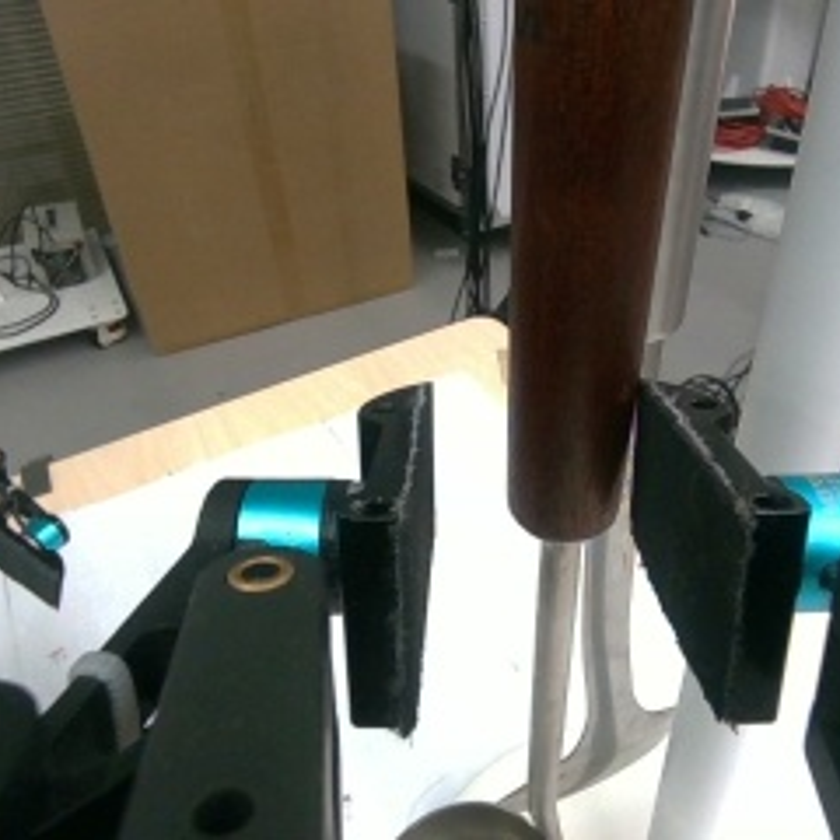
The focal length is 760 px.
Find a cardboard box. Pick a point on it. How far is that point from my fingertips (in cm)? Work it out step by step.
Where the fingertips would meet: pixel (519, 462), depth ≈ 11.2 cm
Cardboard box: pixel (232, 96), depth ≈ 169.8 cm
Forward = object depth − fingertip depth = 169.8 − 11.2 = 158.6 cm
Right of the fingertips ≈ -51.7 cm
Down from the fingertips ≈ -72.7 cm
Straight-line distance = √(forward² + right² + down²) = √(158.6² + (-51.7)² + (-72.7)²) = 182.0 cm
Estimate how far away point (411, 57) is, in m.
2.224
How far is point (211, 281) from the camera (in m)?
1.904
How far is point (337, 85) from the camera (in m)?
1.795
